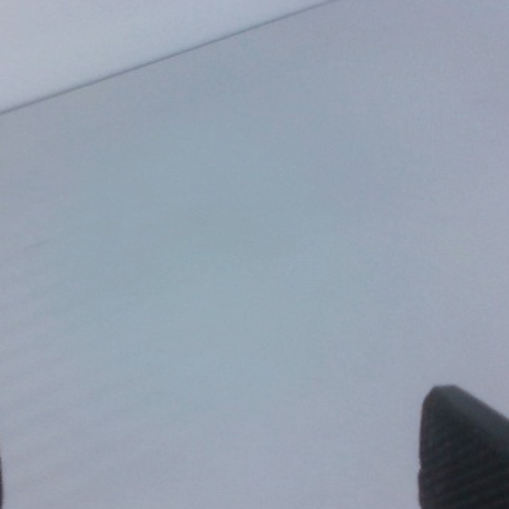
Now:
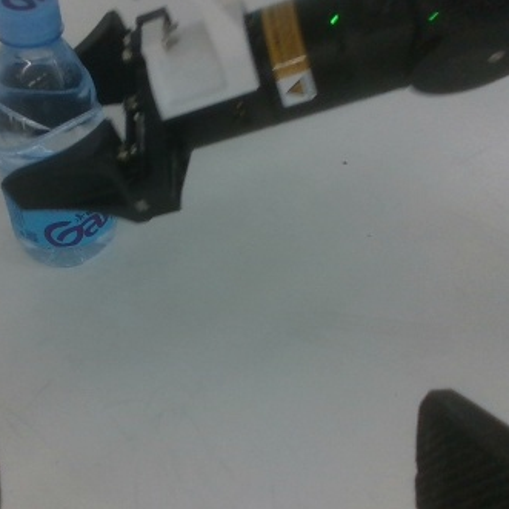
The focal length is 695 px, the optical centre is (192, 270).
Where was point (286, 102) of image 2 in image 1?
moved
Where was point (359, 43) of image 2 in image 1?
moved
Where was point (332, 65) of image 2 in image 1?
moved
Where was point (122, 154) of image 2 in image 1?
moved
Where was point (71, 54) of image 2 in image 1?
moved
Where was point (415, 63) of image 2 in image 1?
moved
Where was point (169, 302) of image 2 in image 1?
hidden
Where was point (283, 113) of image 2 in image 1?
moved
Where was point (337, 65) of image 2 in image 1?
moved
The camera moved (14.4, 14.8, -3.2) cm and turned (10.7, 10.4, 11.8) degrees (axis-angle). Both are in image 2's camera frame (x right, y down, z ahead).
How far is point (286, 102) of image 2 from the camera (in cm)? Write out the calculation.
In image 1: it moved, so can't triangulate
Estimated depth ≈ 30.9 cm
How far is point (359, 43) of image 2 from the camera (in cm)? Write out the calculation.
In image 1: it moved, so can't triangulate
Estimated depth ≈ 29.2 cm
